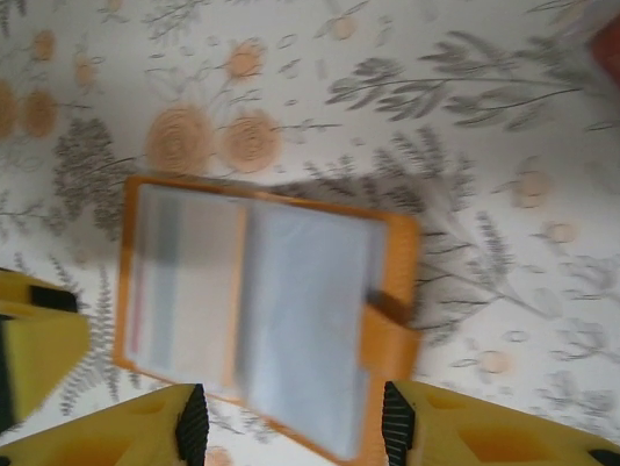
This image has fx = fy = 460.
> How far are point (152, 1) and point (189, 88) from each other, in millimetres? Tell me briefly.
Straight-line distance, point (152, 1) to point (189, 88): 52 mm.
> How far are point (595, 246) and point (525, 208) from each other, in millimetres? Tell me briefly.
Straight-line distance, point (595, 246) to point (525, 208): 26 mm.
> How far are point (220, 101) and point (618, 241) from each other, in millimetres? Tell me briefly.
Straight-line distance, point (220, 101) to point (618, 241): 173 mm.
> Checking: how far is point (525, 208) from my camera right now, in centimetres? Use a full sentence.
Point (525, 208) lies at roughly 17 cm from the camera.
